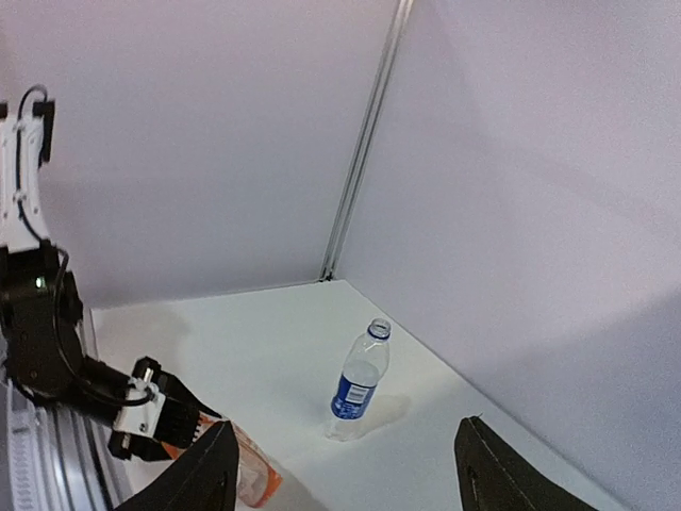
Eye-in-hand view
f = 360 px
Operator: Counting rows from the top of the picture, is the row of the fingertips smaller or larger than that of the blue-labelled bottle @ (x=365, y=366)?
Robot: larger
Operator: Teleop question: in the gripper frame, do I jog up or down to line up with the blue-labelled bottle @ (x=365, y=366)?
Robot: down
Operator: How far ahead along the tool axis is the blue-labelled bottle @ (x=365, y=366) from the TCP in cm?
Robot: approximately 30.4 cm
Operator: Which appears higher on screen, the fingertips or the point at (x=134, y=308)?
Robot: the point at (x=134, y=308)
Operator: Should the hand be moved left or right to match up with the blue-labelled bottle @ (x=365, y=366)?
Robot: right
